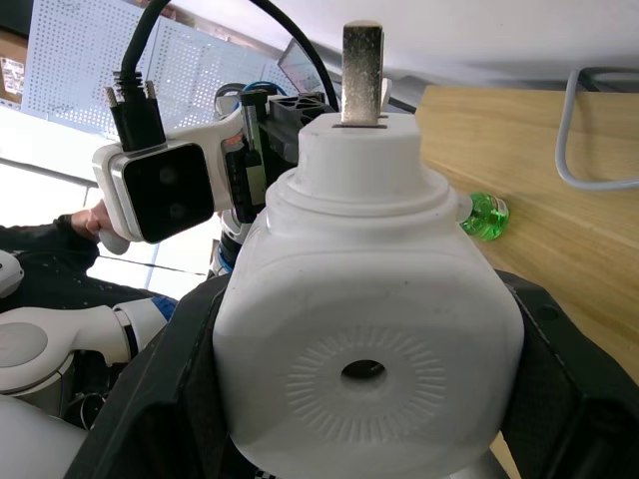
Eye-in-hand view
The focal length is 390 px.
Let me know the depth of pixel (629, 189). (in inches) -> 10.0 inches
From the camera's point of view, is pixel (73, 118) or pixel (454, 445) farther away? -> pixel (73, 118)
What's the distance from my viewpoint to pixel (235, 41) in inches? -> 44.2 inches
How far away does pixel (115, 102) sit from the point where this was shot in inches? -> 6.4 inches
Guess how far pixel (571, 268) is from the lens. (in inches) -> 11.6 inches
What's the distance to pixel (349, 455) from the camera position in inches? -> 3.1 inches
Give me the direct distance from pixel (235, 41) to pixel (73, 118). (in inches) -> 21.3 inches
Please give distance of pixel (454, 445) from pixel (629, 189). (in inches) -> 10.3 inches
